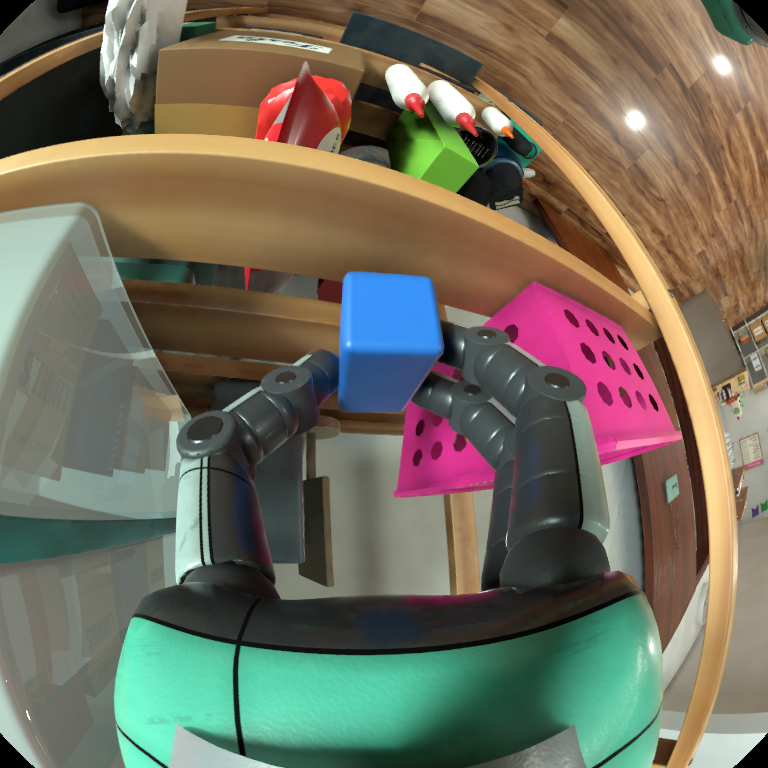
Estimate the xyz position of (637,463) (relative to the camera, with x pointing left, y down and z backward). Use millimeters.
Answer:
(-811, 254, -748)

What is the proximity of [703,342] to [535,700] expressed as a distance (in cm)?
334.8

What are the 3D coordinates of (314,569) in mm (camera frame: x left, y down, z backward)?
(66, 176, -256)

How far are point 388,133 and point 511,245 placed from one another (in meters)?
0.436

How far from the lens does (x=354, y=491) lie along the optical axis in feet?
1.621

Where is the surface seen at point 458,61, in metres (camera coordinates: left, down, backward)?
(-0.134, -0.578, -0.334)

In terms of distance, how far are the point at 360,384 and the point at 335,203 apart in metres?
0.063

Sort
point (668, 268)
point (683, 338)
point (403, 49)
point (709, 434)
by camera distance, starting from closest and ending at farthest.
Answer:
point (709, 434) → point (683, 338) → point (403, 49) → point (668, 268)

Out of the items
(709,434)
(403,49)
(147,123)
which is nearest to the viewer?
(709,434)

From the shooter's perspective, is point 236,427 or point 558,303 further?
point 558,303

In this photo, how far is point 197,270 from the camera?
0.274 metres

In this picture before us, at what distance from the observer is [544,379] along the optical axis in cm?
7.5

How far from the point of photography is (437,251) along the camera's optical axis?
116 millimetres

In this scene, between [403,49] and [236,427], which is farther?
[403,49]

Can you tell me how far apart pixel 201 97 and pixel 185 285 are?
234mm

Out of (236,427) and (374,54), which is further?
(374,54)

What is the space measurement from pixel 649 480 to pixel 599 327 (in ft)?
3.255

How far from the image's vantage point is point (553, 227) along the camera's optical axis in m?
1.135

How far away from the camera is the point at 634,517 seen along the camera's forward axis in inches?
30.72

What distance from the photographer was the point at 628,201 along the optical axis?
1132mm

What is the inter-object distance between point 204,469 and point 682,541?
163.8cm

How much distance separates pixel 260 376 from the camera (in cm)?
22.0

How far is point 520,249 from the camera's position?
0.372ft
